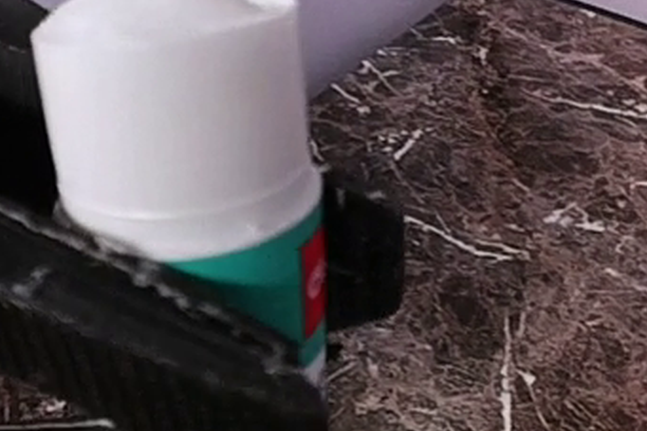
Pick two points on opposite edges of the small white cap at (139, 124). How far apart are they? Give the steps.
Actual span ~ 2.2 cm
Endpoints: (50, 136), (306, 102)
Apparent span = sqrt((306 - 50)**2 + (136 - 102)**2) = 258 px
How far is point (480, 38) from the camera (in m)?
0.594
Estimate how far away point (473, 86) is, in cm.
55.0
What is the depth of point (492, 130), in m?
0.505
